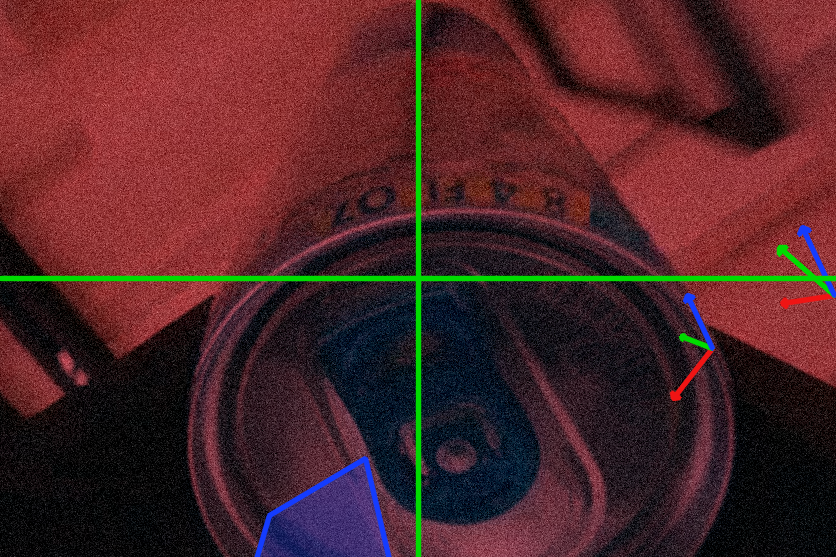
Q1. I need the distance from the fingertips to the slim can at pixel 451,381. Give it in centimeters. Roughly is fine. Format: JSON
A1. {"result_cm": 4}

